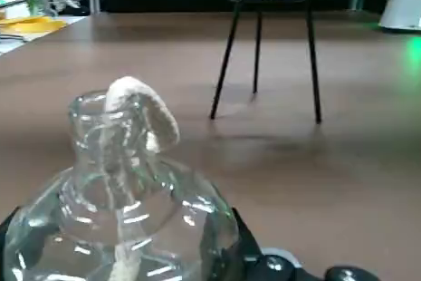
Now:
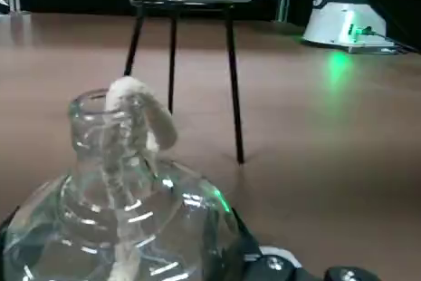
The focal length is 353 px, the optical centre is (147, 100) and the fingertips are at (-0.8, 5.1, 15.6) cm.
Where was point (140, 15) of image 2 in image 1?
[236, 10]
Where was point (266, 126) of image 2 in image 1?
[342, 108]
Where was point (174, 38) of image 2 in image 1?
[259, 30]
